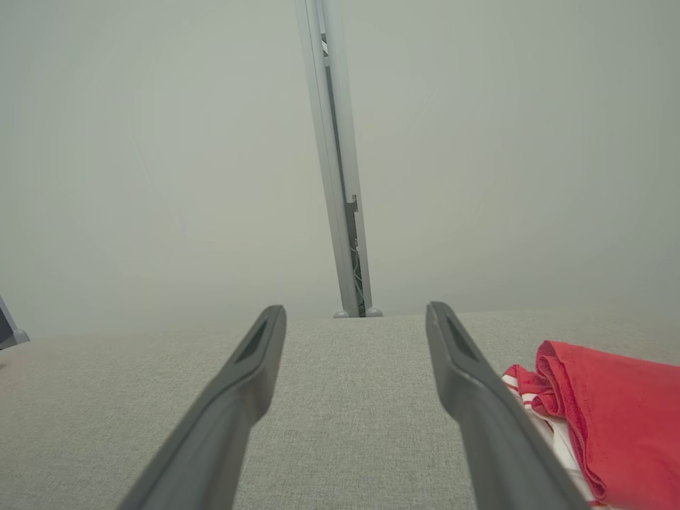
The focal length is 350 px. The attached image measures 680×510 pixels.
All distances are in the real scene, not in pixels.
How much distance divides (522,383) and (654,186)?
562mm

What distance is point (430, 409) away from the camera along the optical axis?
294 mm

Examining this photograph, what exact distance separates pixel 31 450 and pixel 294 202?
54.0 centimetres

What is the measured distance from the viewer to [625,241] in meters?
0.633

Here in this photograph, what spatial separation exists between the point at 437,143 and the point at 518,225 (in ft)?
0.732

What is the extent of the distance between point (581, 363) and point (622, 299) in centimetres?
55.6

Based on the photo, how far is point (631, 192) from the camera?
1.976 ft

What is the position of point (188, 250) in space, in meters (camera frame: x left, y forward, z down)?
(0.345, 0.807, -0.010)

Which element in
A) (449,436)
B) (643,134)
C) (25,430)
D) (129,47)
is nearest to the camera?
(449,436)

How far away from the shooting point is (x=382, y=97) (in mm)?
637

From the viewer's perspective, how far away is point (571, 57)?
55.4 cm

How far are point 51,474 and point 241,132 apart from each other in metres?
0.599

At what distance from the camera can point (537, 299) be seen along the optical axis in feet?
2.315

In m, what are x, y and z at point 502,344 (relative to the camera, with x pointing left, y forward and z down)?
(-0.174, 0.368, 0.096)

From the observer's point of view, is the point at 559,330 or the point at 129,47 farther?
the point at 129,47

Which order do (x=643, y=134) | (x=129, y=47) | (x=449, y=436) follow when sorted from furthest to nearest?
(x=129, y=47), (x=643, y=134), (x=449, y=436)

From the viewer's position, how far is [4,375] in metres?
0.482

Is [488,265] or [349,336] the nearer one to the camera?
[349,336]

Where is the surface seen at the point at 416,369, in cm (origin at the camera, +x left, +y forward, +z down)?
(-7.6, 34.8, 11.5)

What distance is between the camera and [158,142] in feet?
2.410

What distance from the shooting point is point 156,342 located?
20.03 inches

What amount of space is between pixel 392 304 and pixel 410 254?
128 mm
